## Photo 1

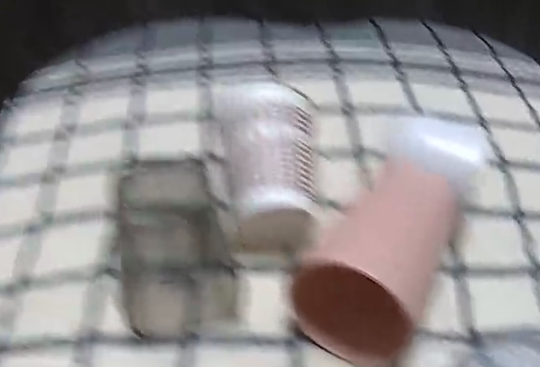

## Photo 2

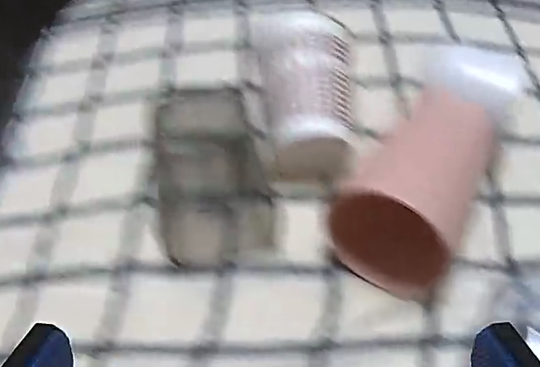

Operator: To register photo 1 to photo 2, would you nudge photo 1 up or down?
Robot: up
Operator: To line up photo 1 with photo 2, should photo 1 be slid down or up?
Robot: up
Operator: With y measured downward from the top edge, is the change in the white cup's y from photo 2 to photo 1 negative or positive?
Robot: positive
